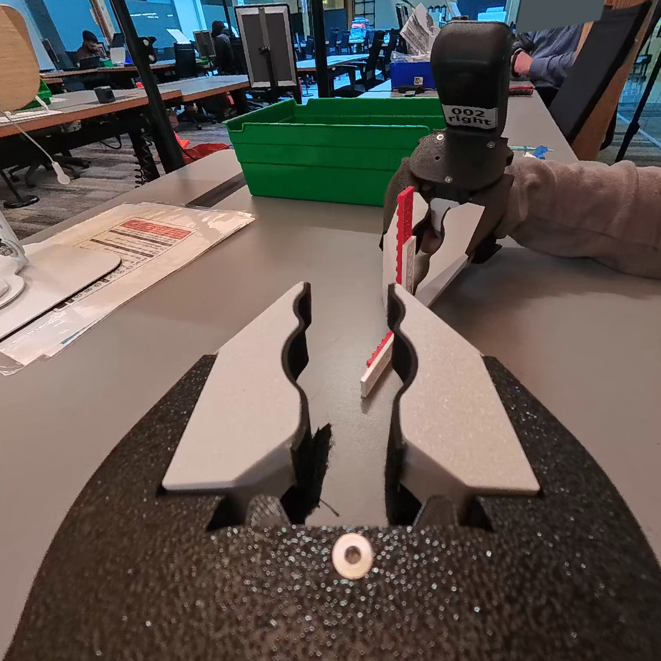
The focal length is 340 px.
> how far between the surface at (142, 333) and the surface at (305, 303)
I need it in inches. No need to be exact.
It comes to 9 in.
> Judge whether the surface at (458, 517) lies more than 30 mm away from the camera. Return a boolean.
true
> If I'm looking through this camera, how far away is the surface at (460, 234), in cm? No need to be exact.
24 cm, roughly.
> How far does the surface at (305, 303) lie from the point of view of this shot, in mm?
I'd estimate 123 mm.
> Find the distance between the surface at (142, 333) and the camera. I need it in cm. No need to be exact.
I'd estimate 30 cm.
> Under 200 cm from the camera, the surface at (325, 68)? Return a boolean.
true
